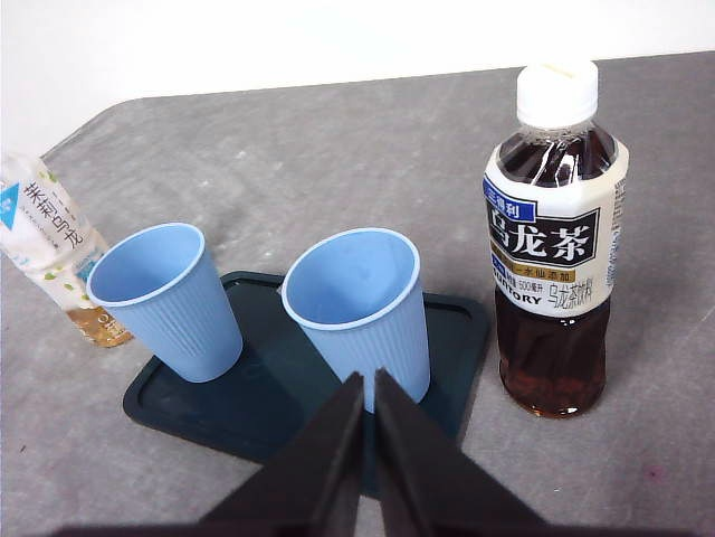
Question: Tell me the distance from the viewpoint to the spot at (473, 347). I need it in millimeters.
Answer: 361 mm

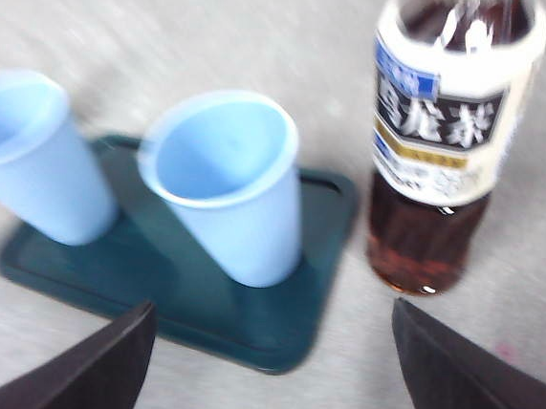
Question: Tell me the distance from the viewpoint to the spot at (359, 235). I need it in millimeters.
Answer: 315 mm

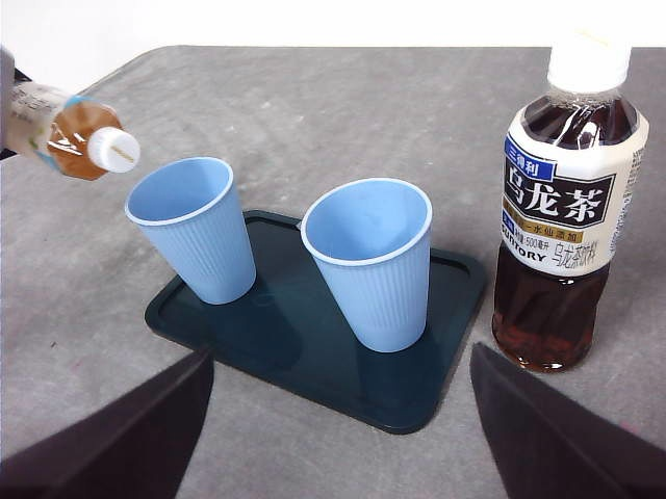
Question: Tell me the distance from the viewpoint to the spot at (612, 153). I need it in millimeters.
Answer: 200 mm

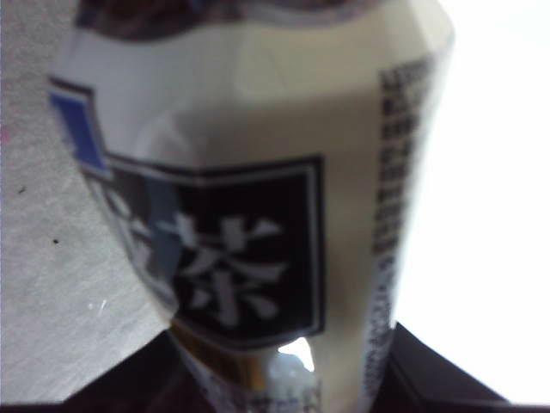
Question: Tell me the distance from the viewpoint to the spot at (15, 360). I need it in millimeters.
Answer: 299 mm

